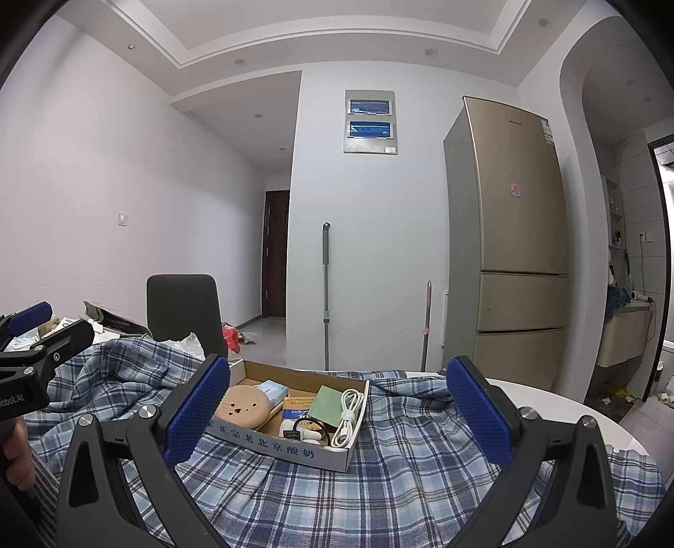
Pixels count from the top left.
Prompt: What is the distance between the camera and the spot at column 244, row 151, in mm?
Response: It's about 3069 mm away.

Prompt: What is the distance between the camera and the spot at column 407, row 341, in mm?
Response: It's about 1427 mm away.

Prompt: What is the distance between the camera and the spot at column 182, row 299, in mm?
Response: It's about 1002 mm away.

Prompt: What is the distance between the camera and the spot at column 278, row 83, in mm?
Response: It's about 1587 mm away.

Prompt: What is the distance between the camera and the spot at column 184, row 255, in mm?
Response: It's about 2220 mm away.

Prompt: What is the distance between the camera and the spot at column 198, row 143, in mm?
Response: It's about 2169 mm away.

